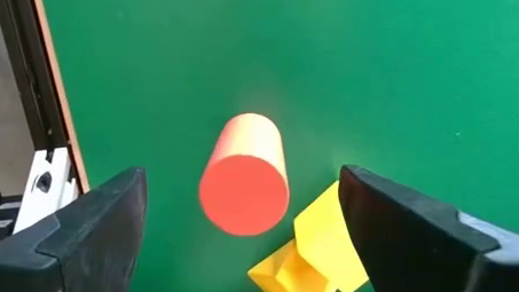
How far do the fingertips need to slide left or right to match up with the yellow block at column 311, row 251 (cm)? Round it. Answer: right by 3 cm
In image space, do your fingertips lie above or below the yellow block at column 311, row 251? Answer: above
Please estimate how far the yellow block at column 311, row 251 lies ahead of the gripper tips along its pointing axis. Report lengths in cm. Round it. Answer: 3 cm
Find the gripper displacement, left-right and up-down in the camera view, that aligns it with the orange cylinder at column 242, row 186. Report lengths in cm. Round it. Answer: left by 0 cm; down by 1 cm
